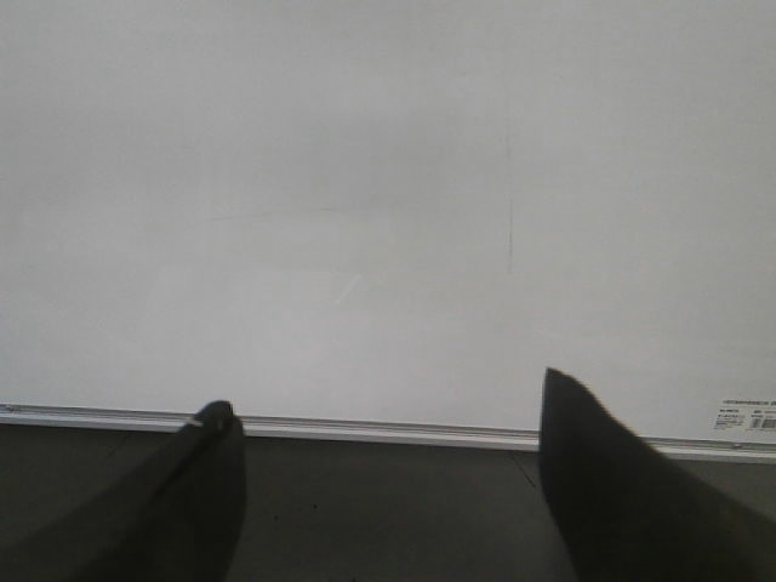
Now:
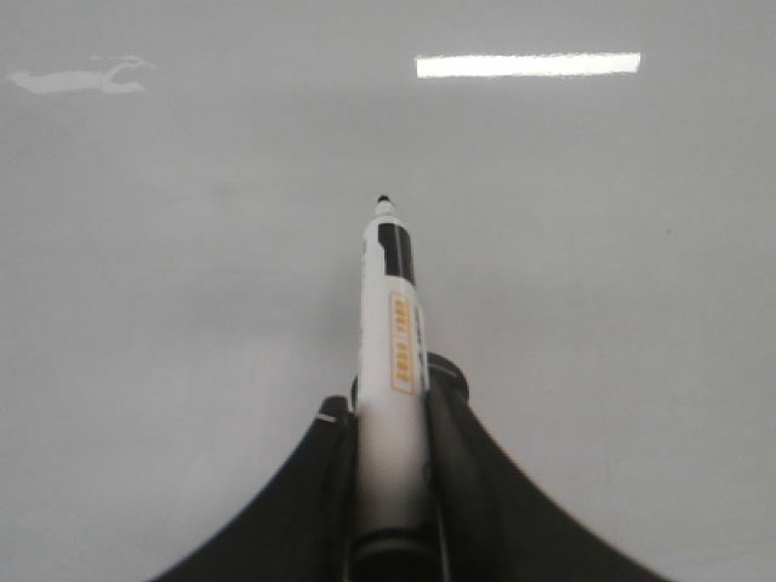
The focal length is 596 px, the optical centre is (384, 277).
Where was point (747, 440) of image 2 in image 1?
[619, 108]
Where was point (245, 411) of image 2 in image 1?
[205, 92]
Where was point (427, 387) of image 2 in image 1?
moved
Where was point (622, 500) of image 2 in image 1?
[519, 165]
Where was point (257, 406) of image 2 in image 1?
[215, 88]
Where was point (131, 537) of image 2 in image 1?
[114, 215]
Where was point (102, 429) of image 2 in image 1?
[79, 112]
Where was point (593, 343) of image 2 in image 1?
[501, 20]
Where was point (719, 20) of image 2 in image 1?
out of view
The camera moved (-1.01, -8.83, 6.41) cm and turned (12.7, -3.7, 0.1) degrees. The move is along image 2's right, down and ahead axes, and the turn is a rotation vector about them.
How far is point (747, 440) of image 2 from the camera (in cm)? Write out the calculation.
Match in image 1: (619, 108)
Lens distortion: small
With the camera's turn undone = (619, 108) rotated by (-12.7, 3.7, -0.1) degrees = (655, 241)
Shift in y = 241 - 440 = -199 px
Pixels from centre = 241 - 277 = -36 px
Depth = (focal length * move down - pixels from centre * move ahead) / shift = (596 * (-8.83) - (-36) * 6.41) / (-199) = (-5262.68 - (-230.76)) / (-199) = -5031.92 / (-199) = 25.3 cm
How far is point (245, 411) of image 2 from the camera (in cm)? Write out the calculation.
Match in image 1: (205, 92)
Lens distortion: small
With the camera's turn undone = (205, 92) rotated by (-12.7, 3.7, -0.1) degrees = (253, 232)
Shift in y = 232 - 411 = -179 px
Pixels from centre = 232 - 277 = -45 px
Depth = (focal length * move down - pixels from centre * move ahead) / shift = (596 * (-8.83) - (-45) * 6.41) / (-179) = (-5262.68 - (-288.45)) / (-179) = -4974.23 / (-179) = 27.8 cm
